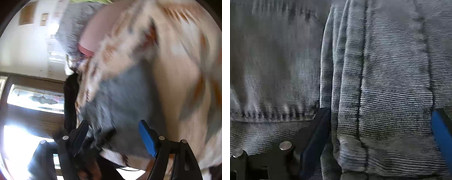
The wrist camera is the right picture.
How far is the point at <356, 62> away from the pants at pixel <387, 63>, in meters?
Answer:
0.019 meters
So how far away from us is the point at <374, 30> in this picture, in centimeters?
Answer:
11.3 centimeters
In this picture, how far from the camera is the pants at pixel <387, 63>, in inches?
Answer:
4.1 inches
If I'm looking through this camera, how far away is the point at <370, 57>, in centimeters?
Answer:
10.7 centimeters
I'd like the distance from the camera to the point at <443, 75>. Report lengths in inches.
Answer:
3.9 inches
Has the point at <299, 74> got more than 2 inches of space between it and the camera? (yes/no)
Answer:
Yes
